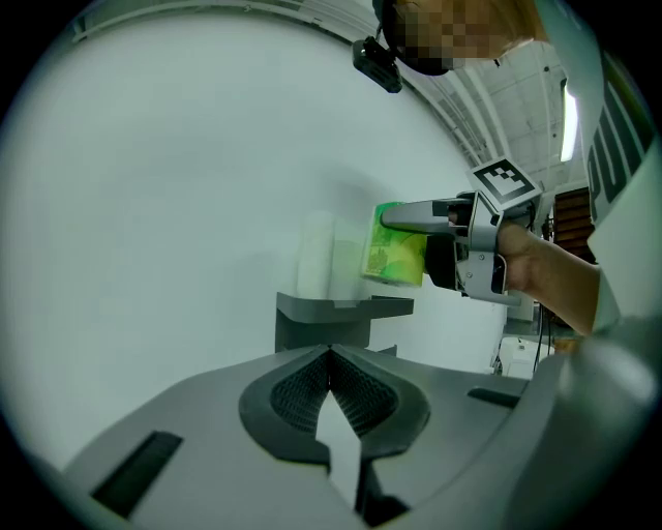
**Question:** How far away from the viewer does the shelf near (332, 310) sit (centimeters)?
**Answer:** 13.5

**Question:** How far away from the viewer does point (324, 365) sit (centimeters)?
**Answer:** 9.4

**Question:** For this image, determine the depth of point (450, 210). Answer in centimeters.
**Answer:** 14.1

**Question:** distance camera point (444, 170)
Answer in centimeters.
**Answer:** 58.5

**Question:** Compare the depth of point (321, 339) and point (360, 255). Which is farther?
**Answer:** point (360, 255)

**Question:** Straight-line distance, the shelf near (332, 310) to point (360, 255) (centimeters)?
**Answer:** 16.0

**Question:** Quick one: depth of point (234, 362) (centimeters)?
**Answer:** 16.4

